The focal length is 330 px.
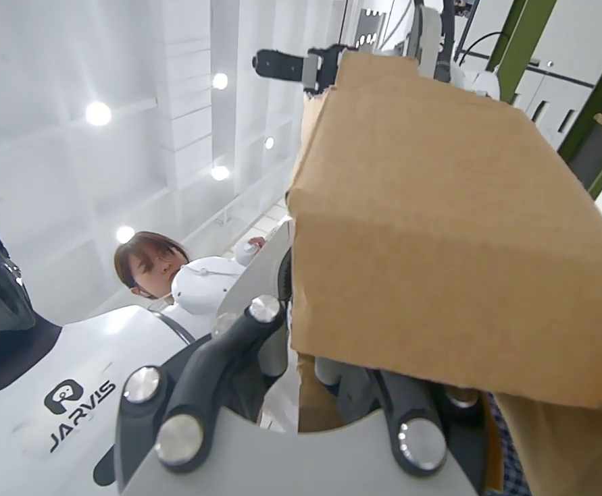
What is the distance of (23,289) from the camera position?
0.450 m

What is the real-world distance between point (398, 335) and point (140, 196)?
15.447 feet

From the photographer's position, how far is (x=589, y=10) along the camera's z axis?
669 millimetres

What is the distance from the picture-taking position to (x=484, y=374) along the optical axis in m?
0.068

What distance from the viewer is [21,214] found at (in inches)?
126.03

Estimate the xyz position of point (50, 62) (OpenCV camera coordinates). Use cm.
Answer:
(-237.8, -173.9, 285.9)

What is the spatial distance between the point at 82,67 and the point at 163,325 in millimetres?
3879

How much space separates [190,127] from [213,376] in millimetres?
4767

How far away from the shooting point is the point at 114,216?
13.174 feet

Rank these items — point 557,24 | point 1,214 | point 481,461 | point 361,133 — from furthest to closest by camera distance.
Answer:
point 1,214
point 557,24
point 361,133
point 481,461

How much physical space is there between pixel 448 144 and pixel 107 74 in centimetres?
429.9

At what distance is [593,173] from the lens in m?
0.704

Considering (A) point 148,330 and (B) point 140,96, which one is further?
(B) point 140,96

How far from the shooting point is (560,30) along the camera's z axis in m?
0.781

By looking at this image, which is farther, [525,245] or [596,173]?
[596,173]

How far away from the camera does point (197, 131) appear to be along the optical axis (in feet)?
14.434

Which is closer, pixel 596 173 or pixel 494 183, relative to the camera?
pixel 494 183

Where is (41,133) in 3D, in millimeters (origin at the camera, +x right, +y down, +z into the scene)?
(-2551, -1107, 3061)

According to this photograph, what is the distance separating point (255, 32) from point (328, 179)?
528.8 cm

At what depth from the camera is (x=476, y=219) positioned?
70mm

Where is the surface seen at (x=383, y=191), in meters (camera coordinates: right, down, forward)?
(0.019, -0.013, 0.076)

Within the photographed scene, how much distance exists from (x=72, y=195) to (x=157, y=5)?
229.8cm

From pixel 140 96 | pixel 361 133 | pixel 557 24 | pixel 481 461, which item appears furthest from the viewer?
pixel 140 96
